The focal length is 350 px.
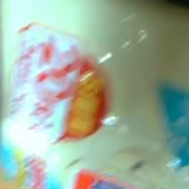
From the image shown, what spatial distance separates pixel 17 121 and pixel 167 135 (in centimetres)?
6.0

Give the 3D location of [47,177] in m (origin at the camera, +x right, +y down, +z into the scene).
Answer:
(-0.019, 0.034, 0.148)

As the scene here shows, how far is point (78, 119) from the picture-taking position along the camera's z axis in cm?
13.2

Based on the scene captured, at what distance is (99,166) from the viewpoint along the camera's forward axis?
0.445ft

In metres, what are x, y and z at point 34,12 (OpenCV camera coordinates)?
(-0.020, -0.028, 0.125)

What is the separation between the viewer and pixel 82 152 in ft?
0.445

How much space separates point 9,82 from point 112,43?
0.047m

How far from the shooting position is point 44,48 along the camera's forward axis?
12.7cm

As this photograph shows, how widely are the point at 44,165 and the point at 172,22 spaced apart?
0.077 meters

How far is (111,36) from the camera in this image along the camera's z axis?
4.64 inches

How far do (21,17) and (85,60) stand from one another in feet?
0.091

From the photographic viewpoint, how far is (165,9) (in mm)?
111

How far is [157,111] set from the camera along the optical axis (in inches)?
4.77

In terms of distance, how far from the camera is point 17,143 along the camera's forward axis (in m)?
0.149

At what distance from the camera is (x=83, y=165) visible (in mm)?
138

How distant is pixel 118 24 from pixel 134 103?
28mm

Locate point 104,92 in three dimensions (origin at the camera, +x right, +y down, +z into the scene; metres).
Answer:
(0.004, -0.001, 0.125)
